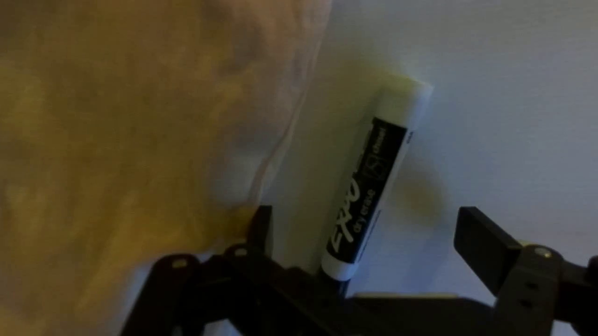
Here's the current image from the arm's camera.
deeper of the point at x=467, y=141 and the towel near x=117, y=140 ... The point at x=467, y=141
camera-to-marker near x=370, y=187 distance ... 14.7 cm
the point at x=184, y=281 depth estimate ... 9.9 cm
